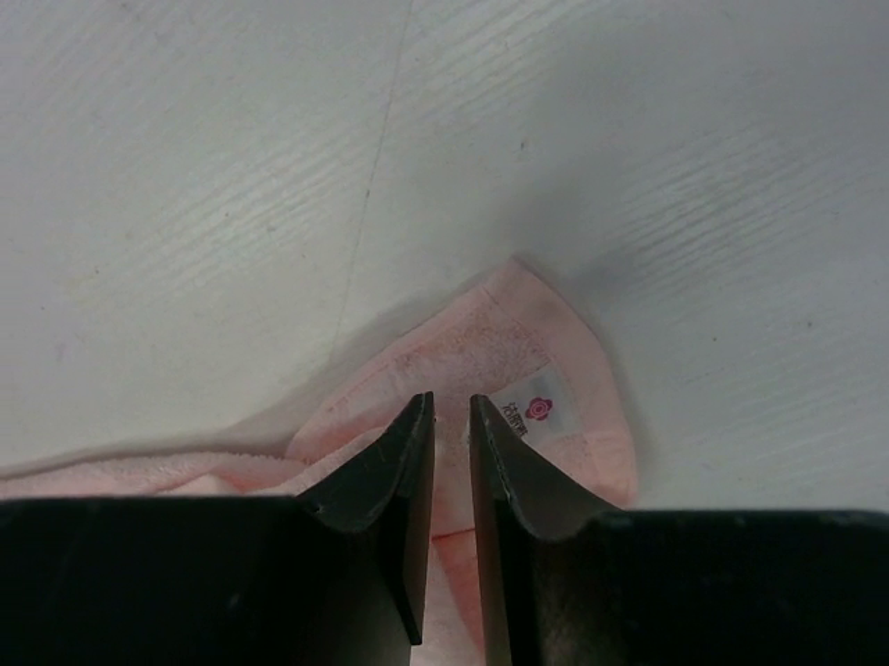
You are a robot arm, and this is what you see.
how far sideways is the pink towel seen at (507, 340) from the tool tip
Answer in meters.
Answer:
My estimate is 0.019 meters right.
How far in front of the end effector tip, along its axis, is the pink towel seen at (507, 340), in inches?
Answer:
1.4 inches ahead.
